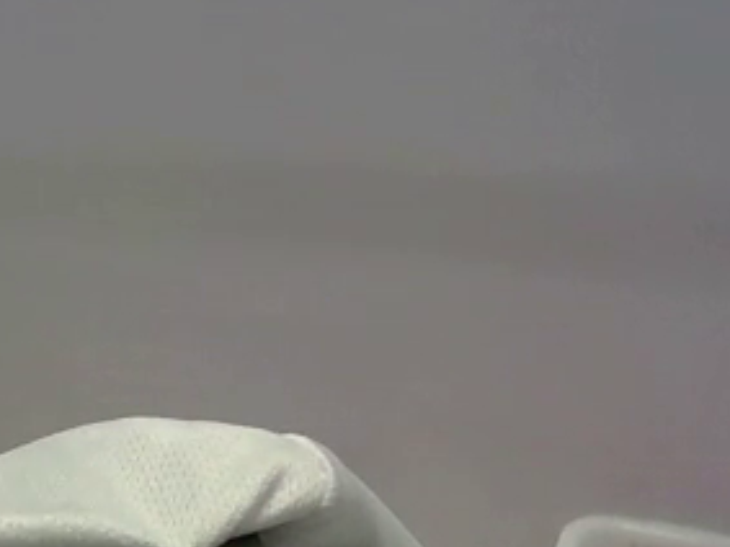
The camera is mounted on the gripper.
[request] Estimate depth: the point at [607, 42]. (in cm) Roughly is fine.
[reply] approx. 66 centimeters
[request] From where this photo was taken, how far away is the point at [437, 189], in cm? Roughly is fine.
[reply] approx. 71 centimeters
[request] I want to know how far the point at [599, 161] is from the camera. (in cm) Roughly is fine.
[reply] approx. 69 centimeters
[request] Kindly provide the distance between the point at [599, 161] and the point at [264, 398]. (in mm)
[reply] approx. 312 millimeters
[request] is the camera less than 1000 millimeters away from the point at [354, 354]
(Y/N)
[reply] Y
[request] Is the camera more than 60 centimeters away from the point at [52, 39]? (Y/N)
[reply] Y
